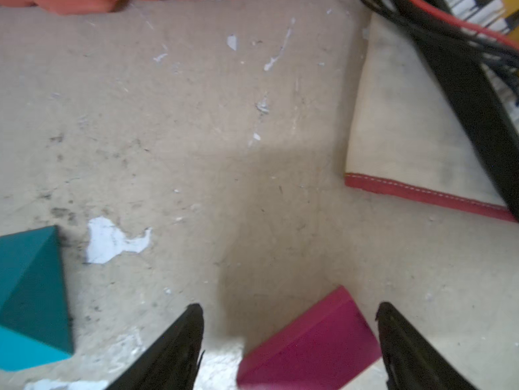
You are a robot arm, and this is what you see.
Query: tool tip to the magenta block located at (309, 339), in tool frame
Result: Right 1.0 centimeters; down 1.0 centimeters; back 0.2 centimeters.
